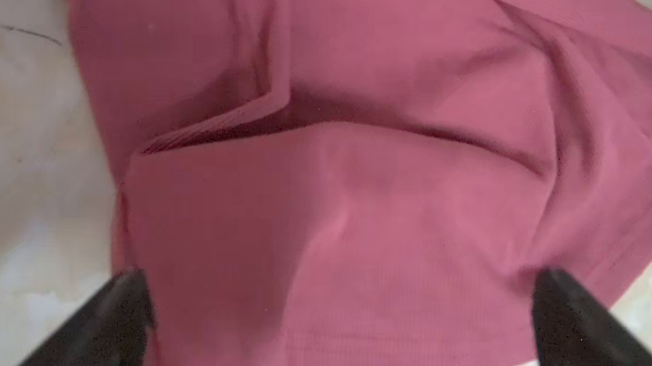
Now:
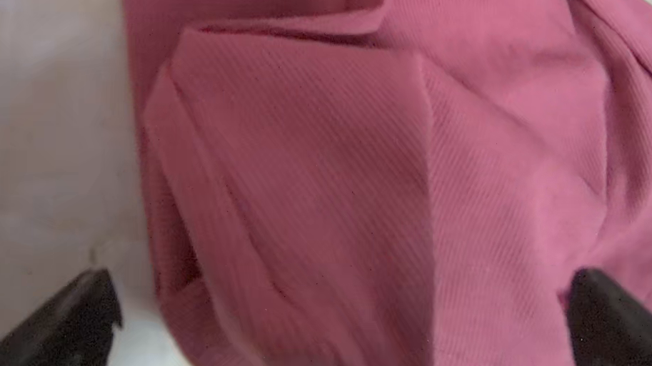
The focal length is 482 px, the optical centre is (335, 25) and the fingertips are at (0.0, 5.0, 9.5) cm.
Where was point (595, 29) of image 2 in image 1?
[525, 20]
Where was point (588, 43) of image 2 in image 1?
[524, 32]
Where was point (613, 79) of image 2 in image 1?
[552, 60]
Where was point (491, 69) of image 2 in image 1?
[417, 90]
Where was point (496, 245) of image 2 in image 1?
[424, 246]
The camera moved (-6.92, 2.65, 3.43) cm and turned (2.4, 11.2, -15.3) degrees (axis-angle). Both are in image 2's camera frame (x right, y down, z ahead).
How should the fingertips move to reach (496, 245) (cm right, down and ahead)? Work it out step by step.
Same point in image 1: (424, 246)
Lens distortion: small
Without the rotation = (424, 246) rotated by (-2.4, -11.2, 15.3) degrees = (266, 273)
Parallax in x = 266 - 496 = -230 px
Pixels from centre = 266 - 335 = -69 px
Depth = (focal length · move right - pixels from centre · move ahead) / parallax = (482 · (-6.92) - (-69) · 3.43) / (-230) = (-3335.44 - (-236.67)) / (-230) = -3098.77 / (-230) = 13.5 cm
Right of the camera ≈ 4.5 cm
Down from the camera ≈ 5.8 cm
From the fingertips = (right, down, depth) - fingertips = (4.5, 5.8, 13.5) - (0.0, 5.0, 9.5) = (4.5, 0.8, 4.0) cm
If I closed now, would that point be between the fingertips? no
